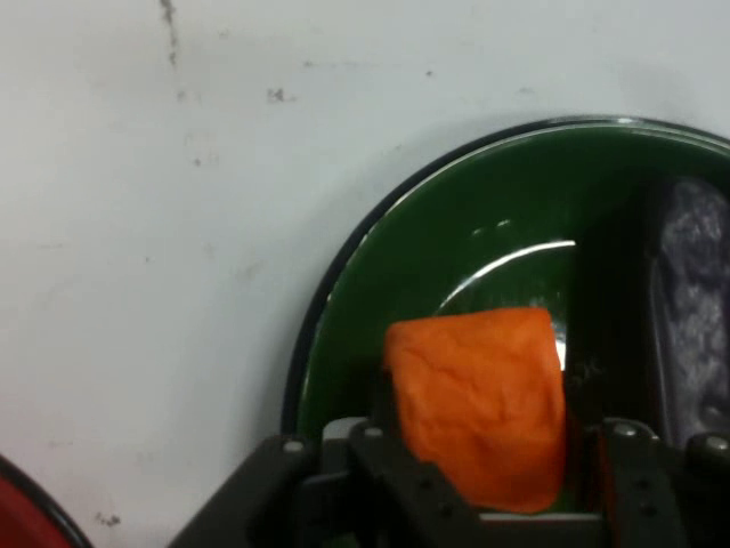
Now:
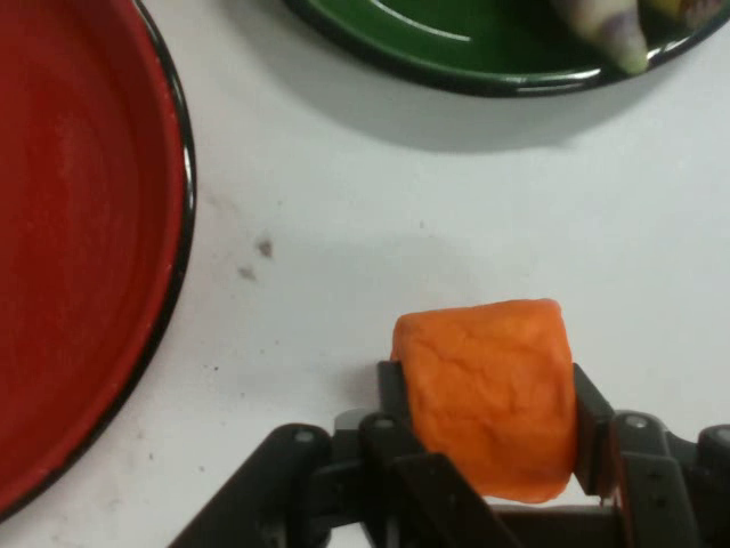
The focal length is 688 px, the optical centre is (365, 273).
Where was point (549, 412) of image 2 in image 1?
moved
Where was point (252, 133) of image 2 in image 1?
out of view
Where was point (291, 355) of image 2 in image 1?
out of view
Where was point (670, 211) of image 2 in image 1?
out of view
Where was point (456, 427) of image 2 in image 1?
moved
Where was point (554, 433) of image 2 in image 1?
moved
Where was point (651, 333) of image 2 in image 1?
out of view
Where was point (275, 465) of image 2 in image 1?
on the gripper
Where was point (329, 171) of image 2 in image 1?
out of view
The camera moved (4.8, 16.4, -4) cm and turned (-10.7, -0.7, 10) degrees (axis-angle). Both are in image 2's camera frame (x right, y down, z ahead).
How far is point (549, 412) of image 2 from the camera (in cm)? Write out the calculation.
Same point in image 1: it moved, so can't triangulate
Depth by eye ≈ 15.4 cm
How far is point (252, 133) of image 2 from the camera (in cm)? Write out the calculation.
Same point in image 1: out of view, so can't triangulate
Depth by eye ≈ 26.4 cm
